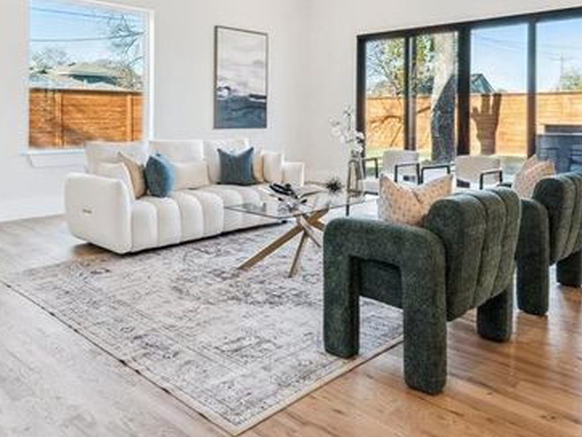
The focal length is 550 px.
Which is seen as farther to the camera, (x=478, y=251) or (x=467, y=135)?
(x=467, y=135)

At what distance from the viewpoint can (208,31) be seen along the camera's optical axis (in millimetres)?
7263

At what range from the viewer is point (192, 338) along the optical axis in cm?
297

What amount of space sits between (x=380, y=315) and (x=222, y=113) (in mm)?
5051

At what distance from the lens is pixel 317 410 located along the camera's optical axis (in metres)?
2.31

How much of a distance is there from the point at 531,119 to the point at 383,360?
463 centimetres

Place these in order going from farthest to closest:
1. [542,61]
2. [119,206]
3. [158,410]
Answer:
[542,61] → [119,206] → [158,410]

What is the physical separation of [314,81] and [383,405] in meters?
6.90

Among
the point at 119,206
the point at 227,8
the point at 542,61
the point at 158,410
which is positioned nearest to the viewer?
the point at 158,410

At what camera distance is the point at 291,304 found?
3431mm

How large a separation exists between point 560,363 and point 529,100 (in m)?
4.42

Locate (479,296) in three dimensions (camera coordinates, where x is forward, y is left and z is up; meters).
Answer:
(2.58, -0.87, -0.33)

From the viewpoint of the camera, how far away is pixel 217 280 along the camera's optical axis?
389 cm

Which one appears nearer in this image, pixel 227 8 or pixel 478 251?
pixel 478 251

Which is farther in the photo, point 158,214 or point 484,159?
point 484,159

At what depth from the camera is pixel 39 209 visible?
6154 millimetres

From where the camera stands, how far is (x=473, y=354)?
2761mm

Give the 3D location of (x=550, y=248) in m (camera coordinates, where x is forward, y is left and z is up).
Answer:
(3.16, -1.50, -0.15)

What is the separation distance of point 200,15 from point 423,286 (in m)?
5.96

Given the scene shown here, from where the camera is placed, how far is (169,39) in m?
6.87

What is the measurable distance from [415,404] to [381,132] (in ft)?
19.6

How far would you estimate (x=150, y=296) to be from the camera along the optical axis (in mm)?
3587

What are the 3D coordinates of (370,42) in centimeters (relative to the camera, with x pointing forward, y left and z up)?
(785, -121, 266)
